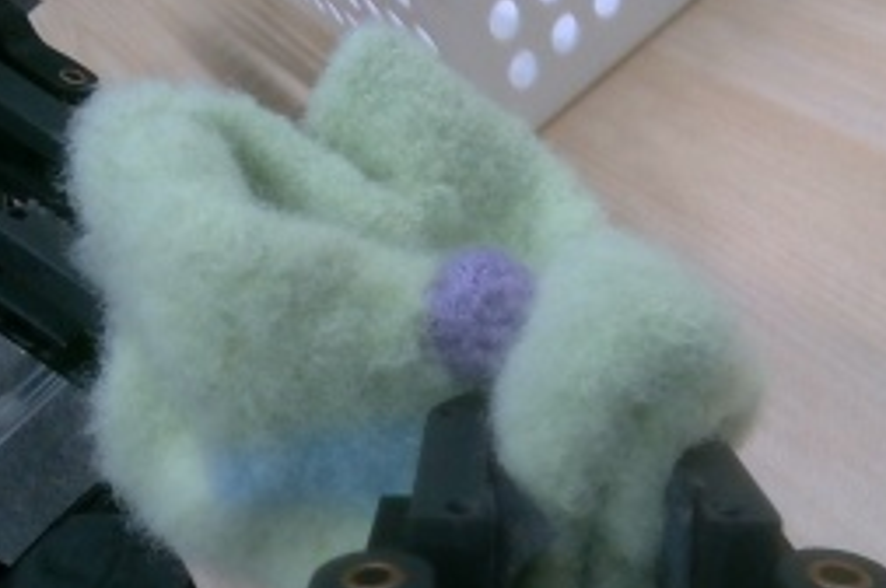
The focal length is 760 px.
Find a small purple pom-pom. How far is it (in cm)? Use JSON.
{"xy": [481, 306], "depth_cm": 8.4}
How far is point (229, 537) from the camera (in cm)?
9.1
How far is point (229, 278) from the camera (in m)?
0.082
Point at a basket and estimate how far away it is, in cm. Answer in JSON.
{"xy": [537, 36], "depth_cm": 19.6}
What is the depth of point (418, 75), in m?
0.090
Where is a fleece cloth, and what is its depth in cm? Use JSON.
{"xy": [327, 278], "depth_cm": 8.3}
